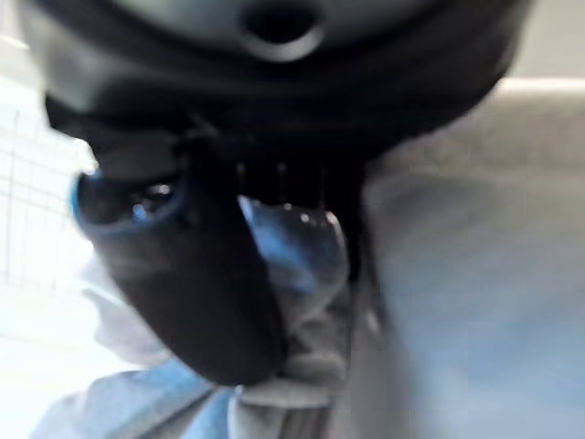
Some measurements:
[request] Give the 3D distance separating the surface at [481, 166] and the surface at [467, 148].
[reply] around 0.9 centimetres
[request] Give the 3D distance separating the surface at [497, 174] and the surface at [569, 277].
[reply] around 4.3 centimetres
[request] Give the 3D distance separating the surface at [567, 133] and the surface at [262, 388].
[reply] around 13.2 centimetres
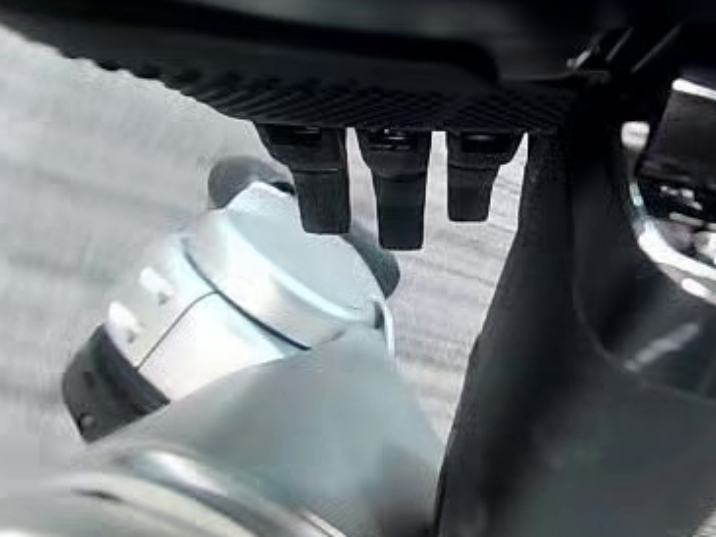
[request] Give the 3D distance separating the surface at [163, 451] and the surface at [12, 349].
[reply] around 49.8 centimetres
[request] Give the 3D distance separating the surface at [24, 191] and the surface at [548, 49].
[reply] around 58.4 centimetres
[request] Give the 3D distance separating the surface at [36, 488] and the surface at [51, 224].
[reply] around 49.6 centimetres
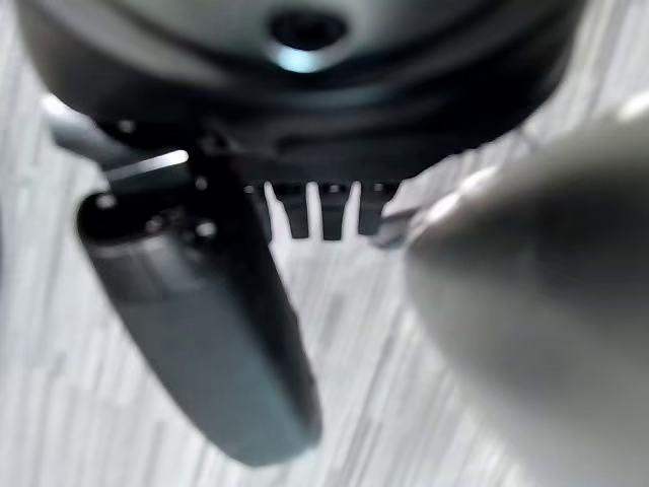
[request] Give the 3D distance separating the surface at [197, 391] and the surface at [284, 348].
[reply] around 2.0 centimetres
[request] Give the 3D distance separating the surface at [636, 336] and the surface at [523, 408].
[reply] around 7.0 centimetres
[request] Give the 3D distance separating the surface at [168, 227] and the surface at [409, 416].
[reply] around 72.4 centimetres
